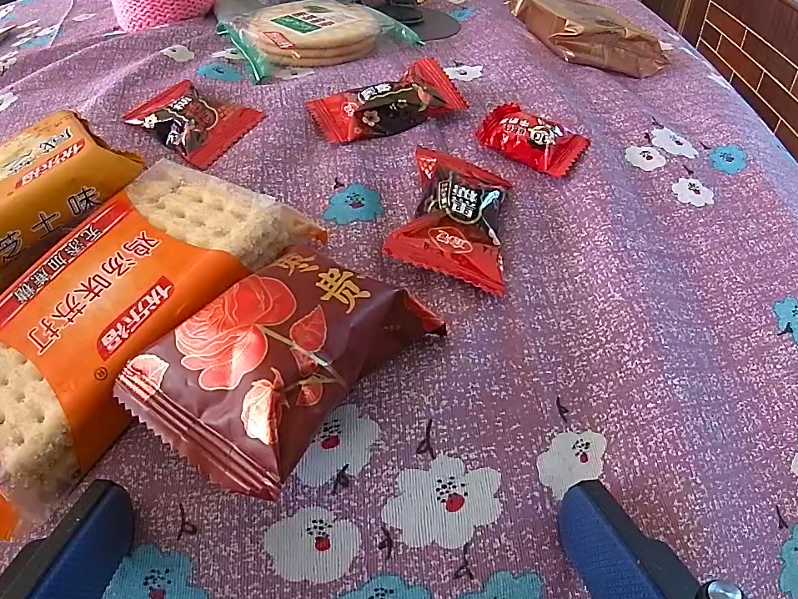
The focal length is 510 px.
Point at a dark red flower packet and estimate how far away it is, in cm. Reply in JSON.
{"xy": [273, 358], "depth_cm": 10.0}
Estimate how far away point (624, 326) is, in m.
0.137
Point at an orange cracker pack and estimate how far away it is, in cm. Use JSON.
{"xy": [97, 333], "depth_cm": 11.8}
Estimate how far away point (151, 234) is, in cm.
14.0
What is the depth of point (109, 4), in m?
0.370
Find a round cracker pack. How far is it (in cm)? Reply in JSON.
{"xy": [314, 32], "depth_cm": 24.4}
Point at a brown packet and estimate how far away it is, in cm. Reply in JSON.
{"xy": [598, 32], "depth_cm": 23.4}
